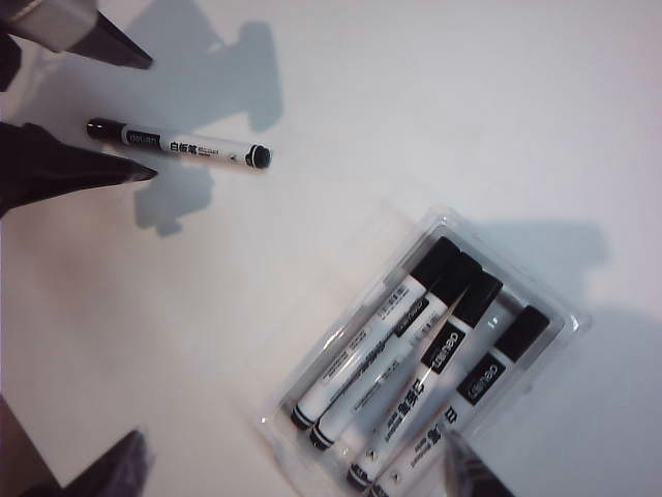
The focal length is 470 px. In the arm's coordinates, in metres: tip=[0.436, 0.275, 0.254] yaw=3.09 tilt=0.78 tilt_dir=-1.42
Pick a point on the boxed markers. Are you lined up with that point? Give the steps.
Boxed markers: at (398, 352)
Where the gripper would land if it went straight down: (388, 377)
Gap right in the picture: about 0.006 m
Gap up in the picture: about 0.014 m
Picture right, in the arm's axes = (cos(yaw), sin(yaw)) = (cos(3.09), sin(3.09)) = (-0.999, 0.052)
Picture up, in the arm's axes = (-sin(yaw), cos(yaw)) = (-0.052, -0.999)
Move = gap right * picture right + gap up * picture up = 0.006 * (-0.999, 0.052) + 0.014 * (-0.052, -0.999) = (-0.007, -0.014) m
Target = tip + move = (0.436, 0.275) + (-0.007, -0.014) = (0.429, 0.261) m
Distance to move = sqrt((-0.007)^2 + (-0.014)^2) = 0.016 m
Lined up (within 0.02 m)? 0.016 < 0.02, so yes
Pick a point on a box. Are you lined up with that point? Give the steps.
Box: at (499, 309)
Where the gripper would land if it went straight down: (388, 377)
Gap right in the picture: about 0.064 m
Gap up in the picture: about 0.040 m
Picture right, in the arm's axes = (cos(yaw), sin(yaw)) = (cos(3.09), sin(3.09)) = (-0.999, 0.052)
Picture up, in the arm's axes = (-sin(yaw), cos(yaw)) = (-0.052, -0.999)
Move = gap right * picture right + gap up * picture up = 0.064 * (-0.999, 0.052) + 0.040 * (-0.052, -0.999) = (-0.066, -0.037) m
Target = tip + move = (0.436, 0.275) + (-0.066, -0.037) = (0.370, 0.238) m
Distance to move = sqrt((-0.066)^2 + (-0.037)^2) = 0.076 m
Lined up (within 0.02 m)? 0.076 >= 0.02, so no
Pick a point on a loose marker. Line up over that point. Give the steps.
Loose marker: at (177, 146)
Where the gripper would land if it went straight down: (388, 377)
Gap right in the picture: about -0.148 m
Gap up in the picture: about 0.155 m
Picture right, in the arm's axes = (cos(yaw), sin(yaw)) = (cos(3.09), sin(3.09)) = (-0.999, 0.052)
Picture up, in the arm's axes = (-sin(yaw), cos(yaw)) = (-0.052, -0.999)
Move = gap right * picture right + gap up * picture up = -0.148 * (-0.999, 0.052) + 0.155 * (-0.052, -0.999) = (0.140, -0.163) m
Target = tip + move = (0.436, 0.275) + (0.140, -0.163) = (0.576, 0.112) m
Distance to move = sqrt(0.140^2 + (-0.163)^2) = 0.215 m
Already lined up (within 0.02 m)? 0.215 >= 0.02, so no
